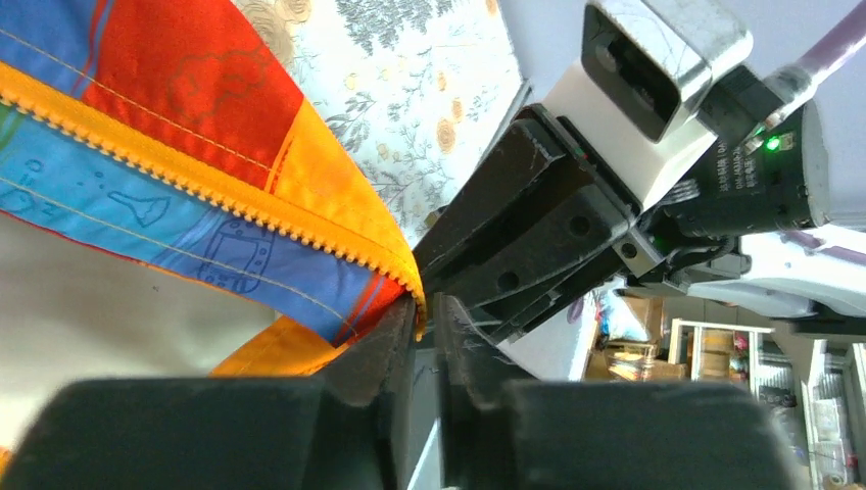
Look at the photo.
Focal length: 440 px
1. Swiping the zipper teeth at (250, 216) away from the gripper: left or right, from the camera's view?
left
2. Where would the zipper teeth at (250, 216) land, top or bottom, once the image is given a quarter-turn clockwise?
top
